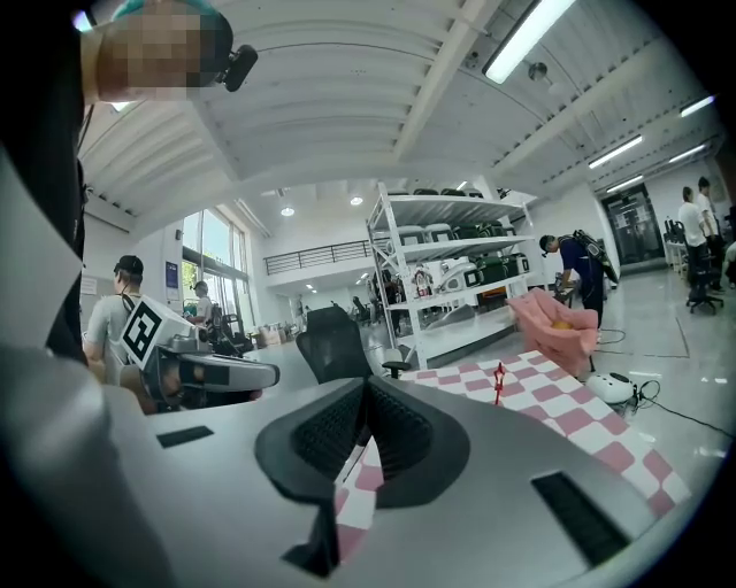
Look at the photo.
In camera coordinates, the point at <421, 287> has a depth of one hundred twenty-seven centimetres.
The distance between the lens and the point at <321, 175> is one hundred seventy-four centimetres.
The point at <406, 281> appears at a camera distance of one hundred eighteen centimetres.
Relative to the camera, the point at <458, 285> sits at a depth of one hundred forty-four centimetres.
